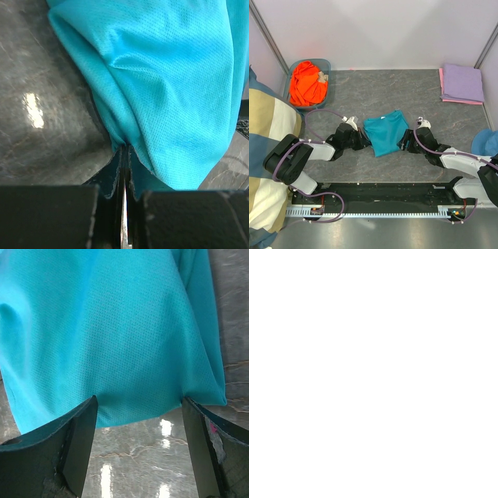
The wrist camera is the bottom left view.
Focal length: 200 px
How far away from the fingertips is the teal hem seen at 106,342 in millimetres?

49 millimetres

